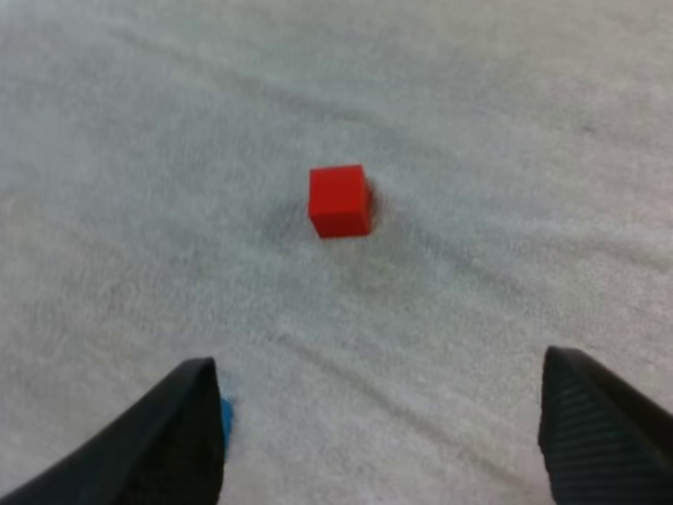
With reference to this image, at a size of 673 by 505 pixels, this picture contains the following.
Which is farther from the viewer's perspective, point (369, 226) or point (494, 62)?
point (494, 62)

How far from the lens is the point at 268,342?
1.502ft

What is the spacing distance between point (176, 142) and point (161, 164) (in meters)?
0.024

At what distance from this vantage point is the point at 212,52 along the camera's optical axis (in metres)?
0.600

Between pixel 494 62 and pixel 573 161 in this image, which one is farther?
pixel 494 62

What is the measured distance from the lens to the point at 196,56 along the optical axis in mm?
602

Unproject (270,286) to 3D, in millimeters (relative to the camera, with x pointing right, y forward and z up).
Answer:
(-55, 477, -18)

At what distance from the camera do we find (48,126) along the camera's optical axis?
23.29 inches

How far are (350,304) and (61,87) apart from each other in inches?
14.53

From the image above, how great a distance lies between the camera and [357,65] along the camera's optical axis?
1.846ft

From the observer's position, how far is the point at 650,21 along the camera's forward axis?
529mm

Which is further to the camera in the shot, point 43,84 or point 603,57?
point 43,84

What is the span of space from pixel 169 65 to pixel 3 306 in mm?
260

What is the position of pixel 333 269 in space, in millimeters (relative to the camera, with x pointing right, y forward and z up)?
(-8, 475, -6)

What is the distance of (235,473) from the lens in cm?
42.0

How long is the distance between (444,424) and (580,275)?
0.140 m

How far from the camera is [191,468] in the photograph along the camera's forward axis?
9.9 centimetres

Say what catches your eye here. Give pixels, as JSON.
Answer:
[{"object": "blue cube", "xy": [224, 419]}]
